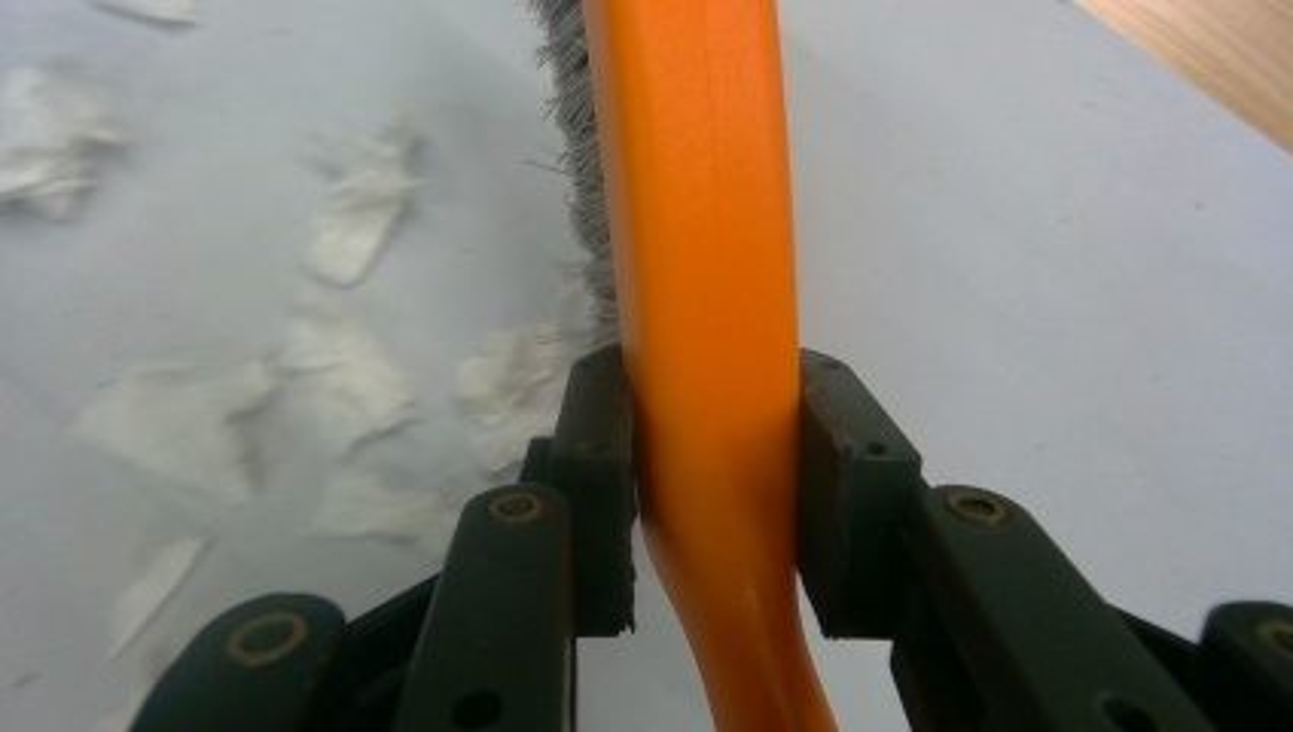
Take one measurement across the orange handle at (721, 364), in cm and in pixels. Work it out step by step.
Physical size ≈ 2.2 cm
Opposite edges: (630, 373), (797, 358)
Apparent size = √((797 - 630)² + (373 - 358)²) = 168 px
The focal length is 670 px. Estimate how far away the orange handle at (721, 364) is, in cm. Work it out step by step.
Depth = focal length · physical size / apparent size = 670 · 2.2 / 168 = 8.8 cm
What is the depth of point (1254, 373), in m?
0.21
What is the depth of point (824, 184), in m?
0.20
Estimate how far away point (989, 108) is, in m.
0.21
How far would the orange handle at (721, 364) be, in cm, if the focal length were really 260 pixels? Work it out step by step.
Depth = focal length · physical size / apparent size = 260 · 2.2 / 168 = 3.4 cm
